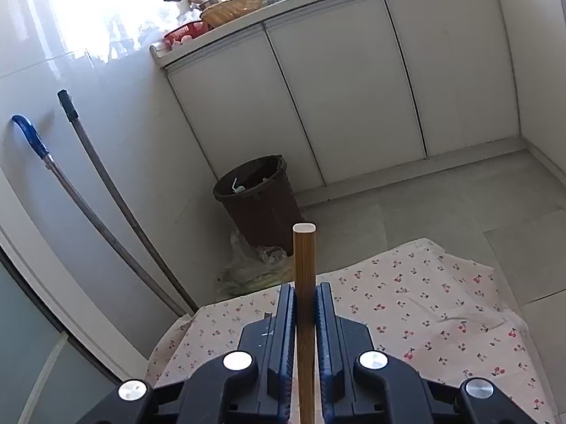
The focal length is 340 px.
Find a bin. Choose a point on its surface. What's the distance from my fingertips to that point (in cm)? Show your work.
Where the fingertips would meet: at (308, 306), depth ≈ 12.9 cm
Bin: at (264, 212), depth ≈ 105.6 cm
Forward = object depth − fingertip depth = 105.6 − 12.9 = 92.7 cm
Right of the fingertips ≈ -13.1 cm
Down from the fingertips ≈ -3.7 cm
Distance = √(forward² + right² + down²) = √(92.7² + (-13.1)² + (-3.7)²) = 93.7 cm
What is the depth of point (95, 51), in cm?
75.3
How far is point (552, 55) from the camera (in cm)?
68.9
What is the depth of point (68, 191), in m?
0.561
